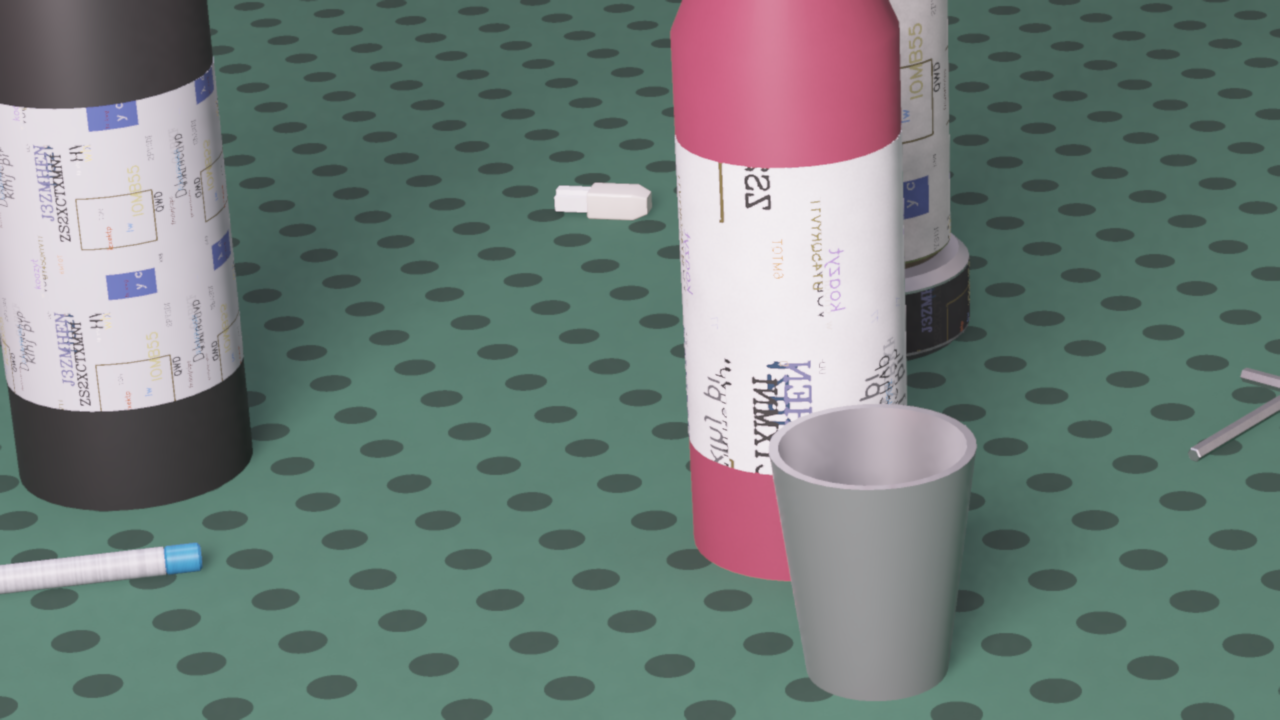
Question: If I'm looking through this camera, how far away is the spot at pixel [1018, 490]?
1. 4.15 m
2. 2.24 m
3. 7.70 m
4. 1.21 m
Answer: 4

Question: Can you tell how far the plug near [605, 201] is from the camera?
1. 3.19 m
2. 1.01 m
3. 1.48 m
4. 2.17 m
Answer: 3

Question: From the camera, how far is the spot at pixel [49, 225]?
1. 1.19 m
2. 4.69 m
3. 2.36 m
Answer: 1

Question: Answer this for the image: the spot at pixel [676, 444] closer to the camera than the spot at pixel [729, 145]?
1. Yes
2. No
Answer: 2

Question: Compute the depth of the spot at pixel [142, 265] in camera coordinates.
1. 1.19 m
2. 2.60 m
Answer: 1

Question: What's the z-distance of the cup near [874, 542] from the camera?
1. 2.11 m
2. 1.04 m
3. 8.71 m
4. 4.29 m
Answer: 2

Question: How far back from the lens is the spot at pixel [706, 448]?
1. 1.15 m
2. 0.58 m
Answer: 1

